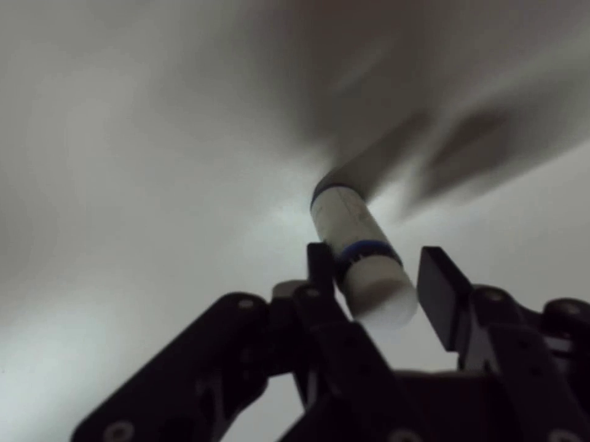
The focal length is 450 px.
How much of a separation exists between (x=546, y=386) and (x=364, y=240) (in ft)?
0.27

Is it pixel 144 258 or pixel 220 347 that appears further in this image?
pixel 144 258

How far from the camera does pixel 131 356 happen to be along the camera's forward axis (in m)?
0.27

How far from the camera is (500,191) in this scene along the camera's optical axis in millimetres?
199

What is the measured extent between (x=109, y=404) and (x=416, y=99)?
158 mm

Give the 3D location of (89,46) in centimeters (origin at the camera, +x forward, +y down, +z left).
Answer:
(19.5, -7.5, 8.9)

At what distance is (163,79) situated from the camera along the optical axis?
0.646 feet

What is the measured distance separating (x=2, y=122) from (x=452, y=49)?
20.5 cm

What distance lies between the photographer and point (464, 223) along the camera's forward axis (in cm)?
20.7

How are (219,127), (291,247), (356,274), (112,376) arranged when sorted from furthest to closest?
(112,376)
(291,247)
(219,127)
(356,274)

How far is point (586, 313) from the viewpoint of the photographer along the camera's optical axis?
11.6 centimetres

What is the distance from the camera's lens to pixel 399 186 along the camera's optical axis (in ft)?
0.67

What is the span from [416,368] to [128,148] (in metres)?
0.19

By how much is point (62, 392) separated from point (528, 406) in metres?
0.30

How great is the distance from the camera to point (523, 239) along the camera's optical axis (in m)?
0.21

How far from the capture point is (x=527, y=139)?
0.19m

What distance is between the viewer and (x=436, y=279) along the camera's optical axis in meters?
0.15

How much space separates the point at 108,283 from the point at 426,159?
17.8cm

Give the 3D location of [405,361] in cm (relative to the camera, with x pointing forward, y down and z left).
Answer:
(24.5, 7.7, -6.0)

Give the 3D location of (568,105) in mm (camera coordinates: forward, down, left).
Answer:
(181, -46, -110)

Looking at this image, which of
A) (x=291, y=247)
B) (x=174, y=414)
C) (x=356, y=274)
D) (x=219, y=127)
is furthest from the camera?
(x=291, y=247)

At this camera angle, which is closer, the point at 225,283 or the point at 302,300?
the point at 302,300

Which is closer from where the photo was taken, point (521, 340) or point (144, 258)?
point (521, 340)
